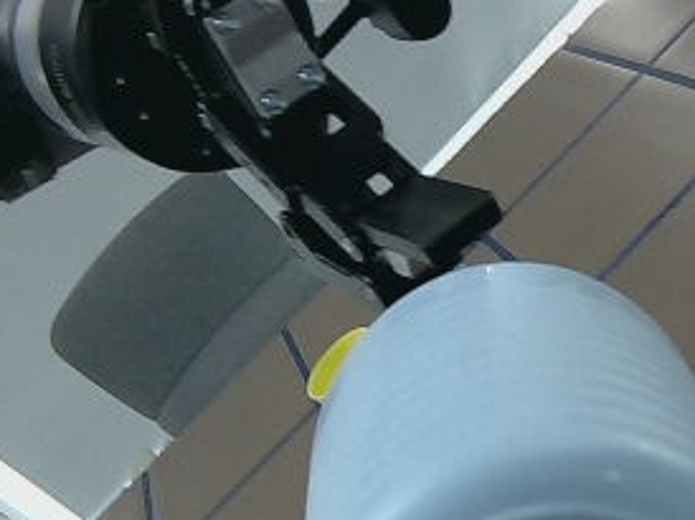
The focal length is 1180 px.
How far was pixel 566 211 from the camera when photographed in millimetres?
1099

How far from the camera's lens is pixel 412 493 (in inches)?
4.97

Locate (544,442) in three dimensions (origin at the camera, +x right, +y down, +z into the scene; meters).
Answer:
(0.021, 0.019, 0.125)

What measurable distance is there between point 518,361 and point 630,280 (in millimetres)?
812

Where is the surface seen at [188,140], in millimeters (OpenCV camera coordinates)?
(-47, -35, 356)

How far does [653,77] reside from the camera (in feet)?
3.79

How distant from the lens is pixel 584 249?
102.5 centimetres

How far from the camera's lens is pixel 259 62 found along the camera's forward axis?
310 mm

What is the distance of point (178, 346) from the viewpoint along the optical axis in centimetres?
203.8

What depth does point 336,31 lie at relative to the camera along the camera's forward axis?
38.5cm

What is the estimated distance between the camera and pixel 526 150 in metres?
1.26

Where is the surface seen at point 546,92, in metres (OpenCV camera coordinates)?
(0.228, -0.192, 1.335)

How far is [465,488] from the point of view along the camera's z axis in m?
0.12
